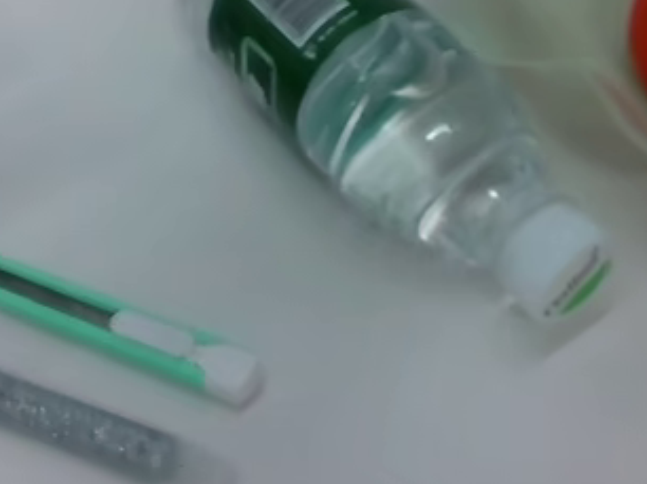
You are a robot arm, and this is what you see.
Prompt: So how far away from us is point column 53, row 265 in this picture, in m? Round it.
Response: 0.42 meters

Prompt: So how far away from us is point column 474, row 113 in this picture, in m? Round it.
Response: 0.37 meters

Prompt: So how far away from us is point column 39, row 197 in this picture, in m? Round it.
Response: 0.44 meters

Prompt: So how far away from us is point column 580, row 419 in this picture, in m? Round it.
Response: 0.37 meters

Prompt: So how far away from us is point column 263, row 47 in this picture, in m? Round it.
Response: 0.40 meters

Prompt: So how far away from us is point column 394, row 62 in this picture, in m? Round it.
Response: 0.38 meters

